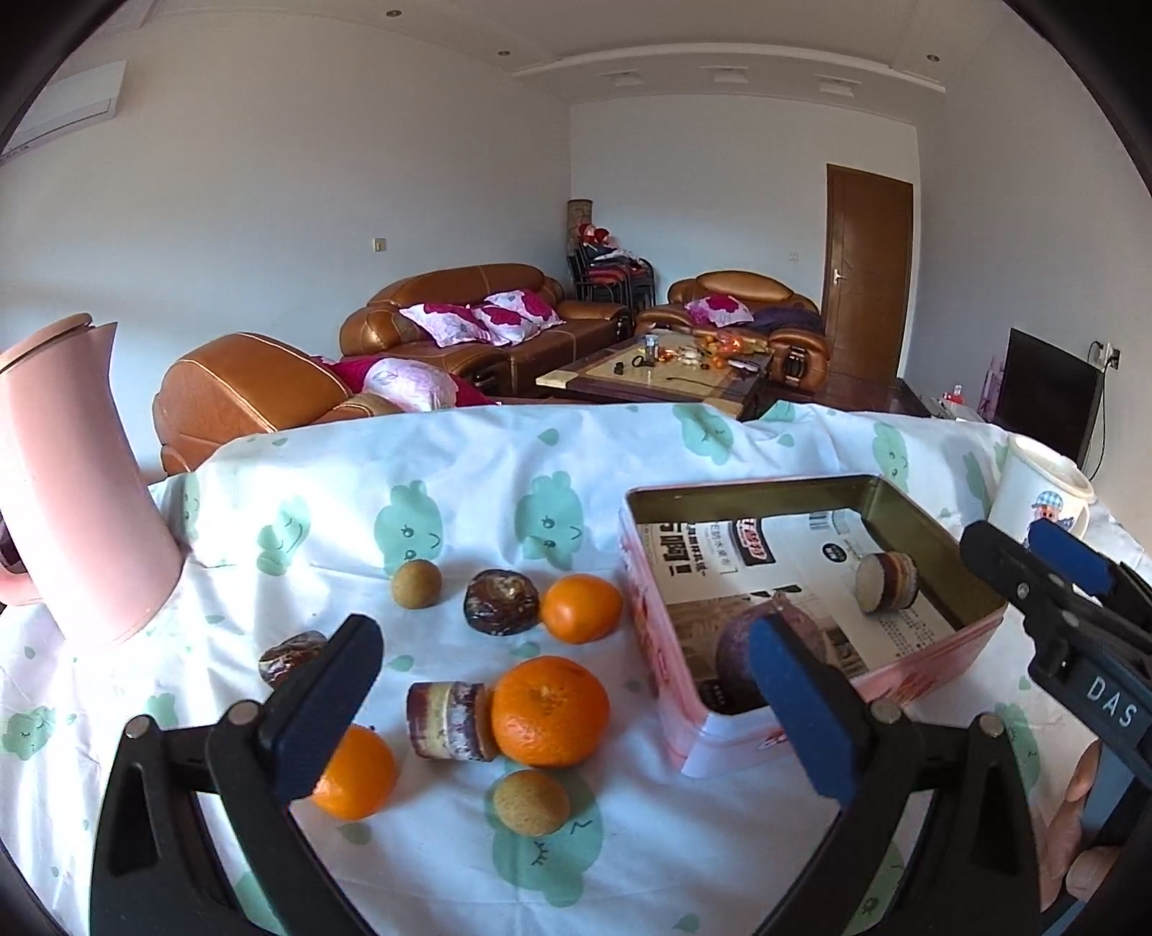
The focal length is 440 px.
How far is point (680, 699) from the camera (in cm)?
14.3
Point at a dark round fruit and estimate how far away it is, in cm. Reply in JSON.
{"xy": [502, 603], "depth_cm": 21.3}
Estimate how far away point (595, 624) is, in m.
0.203
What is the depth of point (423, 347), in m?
2.156
